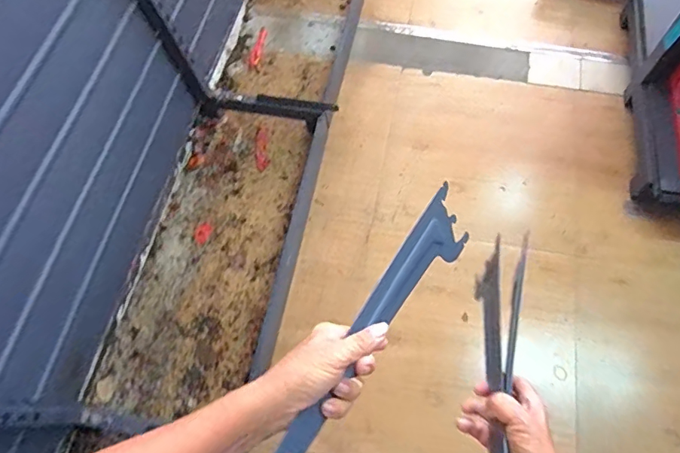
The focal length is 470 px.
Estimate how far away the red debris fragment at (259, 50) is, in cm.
154.4
